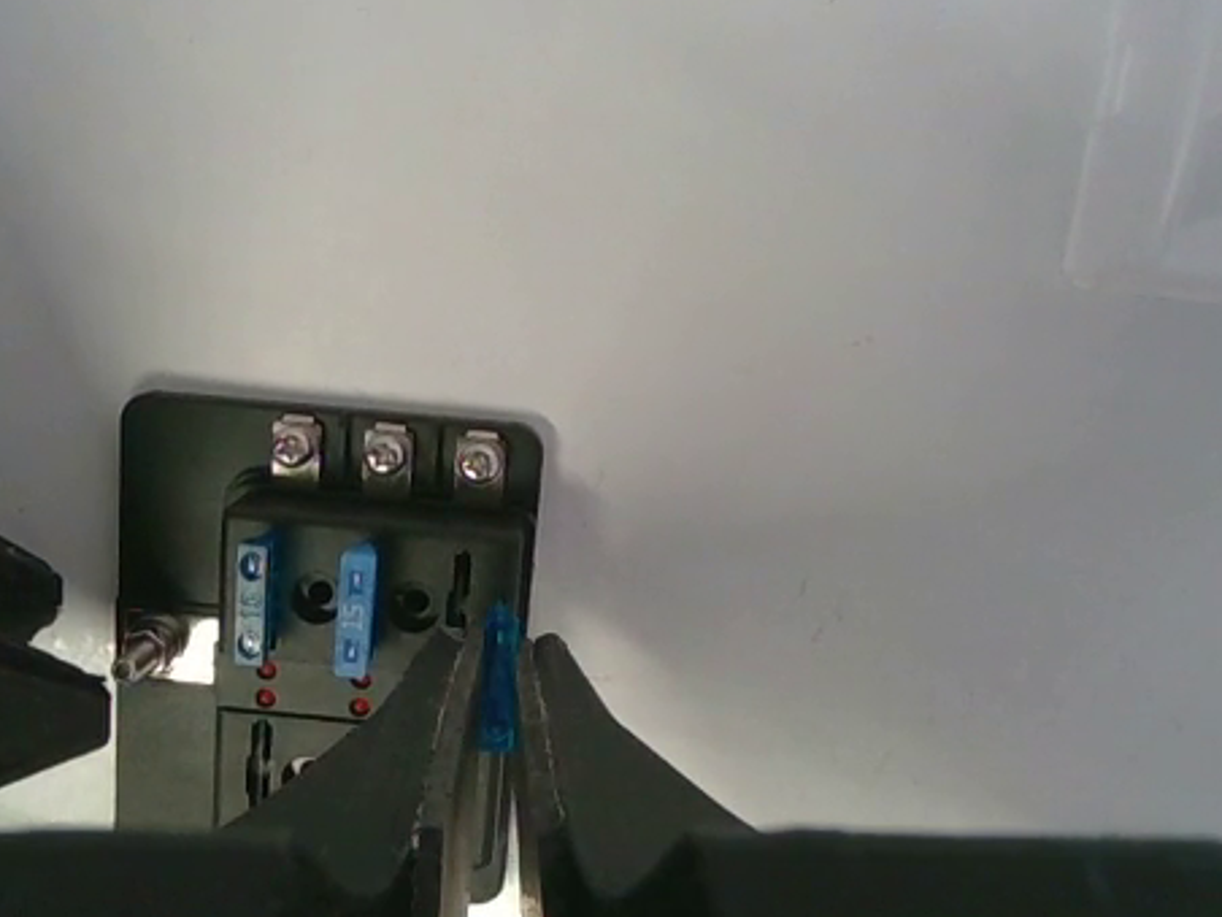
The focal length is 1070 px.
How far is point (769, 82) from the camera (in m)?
0.165
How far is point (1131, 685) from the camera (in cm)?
18.0
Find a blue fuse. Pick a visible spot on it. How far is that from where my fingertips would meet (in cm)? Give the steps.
Where the fingertips would meet: at (475, 655), depth ≈ 14.9 cm
Blue fuse: at (355, 620), depth ≈ 15.7 cm
Ahead = object depth - fingertip depth = 15.7 - 14.9 = 0.8 cm
Right of the fingertips ≈ -1.8 cm
Down from the fingertips ≈ -0.4 cm
Straight-line distance = √(ahead² + right² + down²) = √(0.8² + (-1.8)² + (-0.4)²) = 2.0 cm
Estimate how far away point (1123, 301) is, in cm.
16.8
